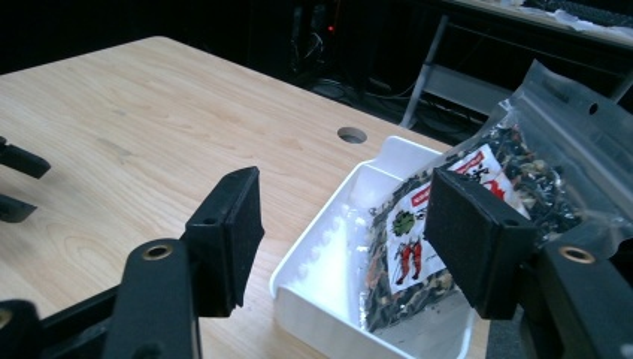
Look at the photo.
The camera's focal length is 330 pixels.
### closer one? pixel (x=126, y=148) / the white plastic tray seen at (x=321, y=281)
white plastic tray seen at (x=321, y=281)

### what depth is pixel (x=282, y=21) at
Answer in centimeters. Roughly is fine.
159

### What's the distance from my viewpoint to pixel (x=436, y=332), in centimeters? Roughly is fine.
24

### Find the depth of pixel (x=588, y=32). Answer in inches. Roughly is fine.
35

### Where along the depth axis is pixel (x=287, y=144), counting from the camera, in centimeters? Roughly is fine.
49

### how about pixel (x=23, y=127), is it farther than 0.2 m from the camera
Yes

